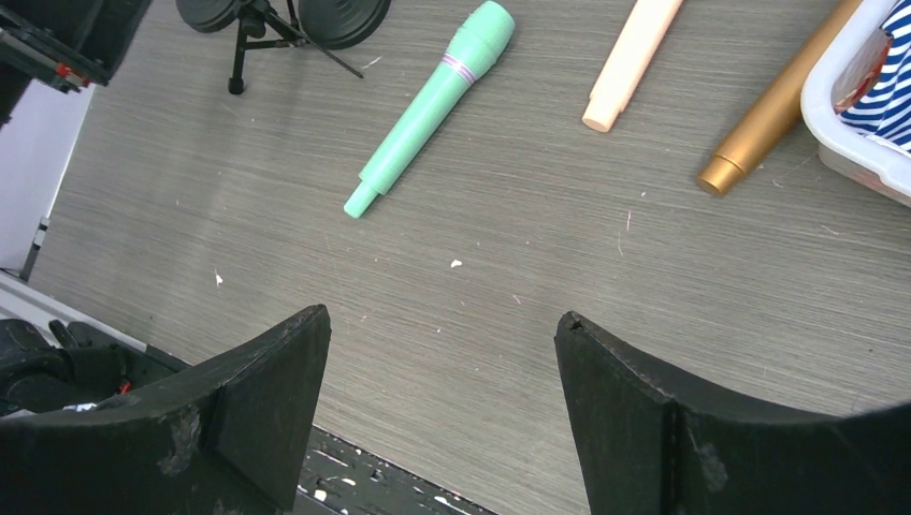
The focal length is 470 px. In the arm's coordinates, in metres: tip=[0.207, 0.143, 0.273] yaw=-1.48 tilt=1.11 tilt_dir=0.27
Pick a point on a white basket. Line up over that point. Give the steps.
White basket: pixel (858, 158)
Going straight down, the gripper lands at: (548, 344)
Offset right in the picture ~ 0.185 m
Offset up in the picture ~ 0.096 m
Picture right, in the arm's axes = (cos(yaw), sin(yaw)) = (cos(-1.48), sin(-1.48)) = (0.091, -0.996)
Picture up, in the arm's axes = (-sin(yaw), cos(yaw)) = (0.996, 0.091)
Move = offset right * picture right + offset up * picture up = 0.185 * (0.091, -0.996) + 0.096 * (0.996, 0.091) = (0.112, -0.176) m
Goal = tip + move = (0.207, 0.143) + (0.112, -0.176) = (0.319, -0.033) m
Distance to move = sqrt(0.112**2 + (-0.176)**2) = 0.209 m
Lined up before the move (within 0.02 m)? 0.209 >= 0.02, so no
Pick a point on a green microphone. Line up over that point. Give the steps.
Green microphone: pixel (482, 37)
Going straight down, the gripper lands at: (548, 344)
Offset right in the picture ~ -0.040 m
Offset up in the picture ~ 0.268 m
Picture right, in the arm's axes = (cos(yaw), sin(yaw)) = (cos(-1.48), sin(-1.48)) = (0.091, -0.996)
Picture up, in the arm's axes = (-sin(yaw), cos(yaw)) = (0.996, 0.091)
Move = offset right * picture right + offset up * picture up = -0.040 * (0.091, -0.996) + 0.268 * (0.996, 0.091) = (0.263, 0.064) m
Goal = tip + move = (0.207, 0.143) + (0.263, 0.064) = (0.470, 0.207) m
Distance to move = sqrt(0.263**2 + 0.064**2) = 0.271 m
Lined up before the move (within 0.02 m)? 0.271 >= 0.02, so no
